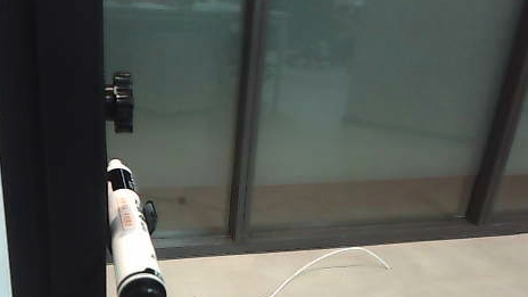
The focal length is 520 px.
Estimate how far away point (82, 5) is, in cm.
15.9
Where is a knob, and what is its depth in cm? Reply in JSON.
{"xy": [117, 92], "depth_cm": 18.2}
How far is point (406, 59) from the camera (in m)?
1.843
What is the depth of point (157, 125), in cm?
175.3
